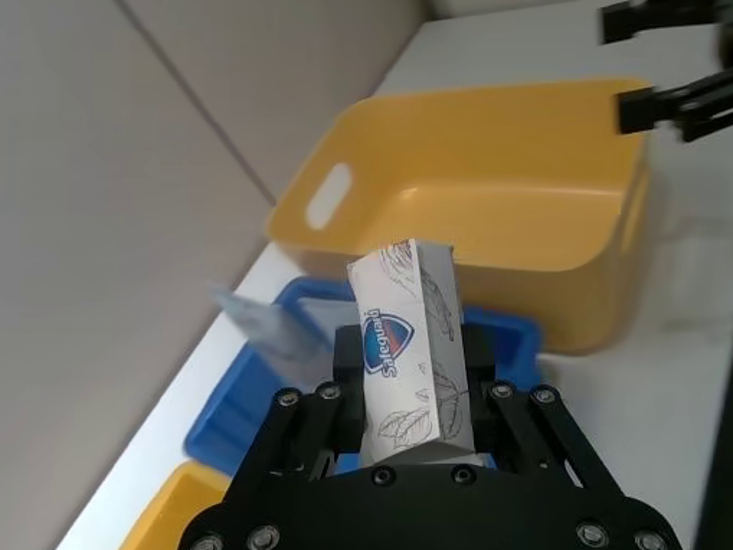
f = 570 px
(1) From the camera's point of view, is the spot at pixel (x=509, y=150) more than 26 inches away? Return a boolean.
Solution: False
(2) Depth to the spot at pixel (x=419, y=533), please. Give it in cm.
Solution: 10.1
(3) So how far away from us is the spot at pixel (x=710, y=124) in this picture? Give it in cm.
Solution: 25.6
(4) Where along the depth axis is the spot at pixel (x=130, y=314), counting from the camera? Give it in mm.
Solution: 537
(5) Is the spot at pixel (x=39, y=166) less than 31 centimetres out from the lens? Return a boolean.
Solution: False
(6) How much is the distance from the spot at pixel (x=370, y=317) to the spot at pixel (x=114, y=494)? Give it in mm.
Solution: 465
